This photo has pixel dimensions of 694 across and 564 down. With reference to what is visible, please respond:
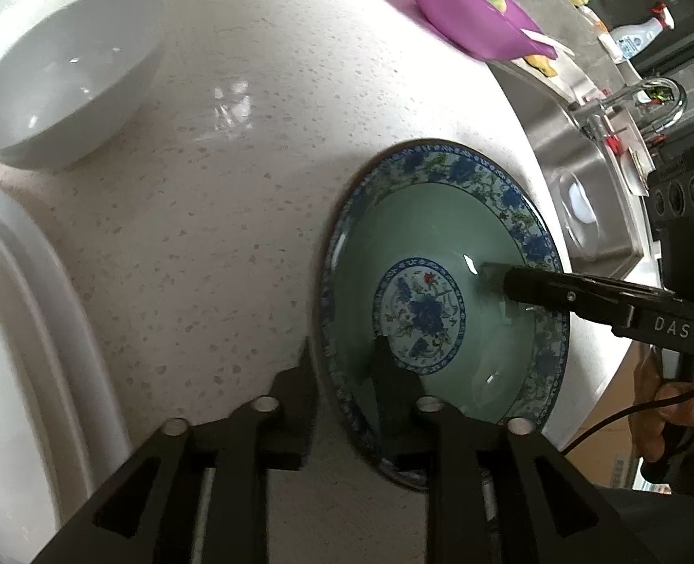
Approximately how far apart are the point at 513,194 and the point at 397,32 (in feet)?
0.82

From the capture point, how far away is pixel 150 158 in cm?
12.0

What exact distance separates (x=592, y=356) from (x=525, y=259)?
0.25m

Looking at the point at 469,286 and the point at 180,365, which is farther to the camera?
the point at 469,286

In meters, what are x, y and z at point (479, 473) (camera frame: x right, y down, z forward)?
(0.029, 0.042, 0.051)

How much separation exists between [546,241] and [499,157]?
0.14 meters

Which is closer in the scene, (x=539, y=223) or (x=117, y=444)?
(x=117, y=444)

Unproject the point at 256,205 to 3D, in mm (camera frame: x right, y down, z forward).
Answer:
(-46, -39, 144)

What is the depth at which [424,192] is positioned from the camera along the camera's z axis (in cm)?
15.2

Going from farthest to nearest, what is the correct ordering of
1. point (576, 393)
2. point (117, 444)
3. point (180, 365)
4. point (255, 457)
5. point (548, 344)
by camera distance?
point (576, 393)
point (548, 344)
point (180, 365)
point (117, 444)
point (255, 457)

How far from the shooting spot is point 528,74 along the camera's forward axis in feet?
1.55

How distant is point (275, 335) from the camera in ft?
0.45

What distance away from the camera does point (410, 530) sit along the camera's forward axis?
0.492 feet

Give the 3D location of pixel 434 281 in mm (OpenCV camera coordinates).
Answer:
(48, 0, 158)

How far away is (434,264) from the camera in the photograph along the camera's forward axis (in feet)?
0.52

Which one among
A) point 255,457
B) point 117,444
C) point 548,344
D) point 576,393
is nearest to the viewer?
point 255,457

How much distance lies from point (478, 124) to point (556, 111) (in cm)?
64.7

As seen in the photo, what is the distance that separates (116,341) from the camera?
0.10 meters

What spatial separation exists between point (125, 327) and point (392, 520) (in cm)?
19.1

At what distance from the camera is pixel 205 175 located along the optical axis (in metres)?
0.13

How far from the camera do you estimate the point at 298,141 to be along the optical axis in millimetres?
162

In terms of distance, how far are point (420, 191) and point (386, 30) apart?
245 millimetres

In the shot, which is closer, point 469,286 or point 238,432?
point 238,432
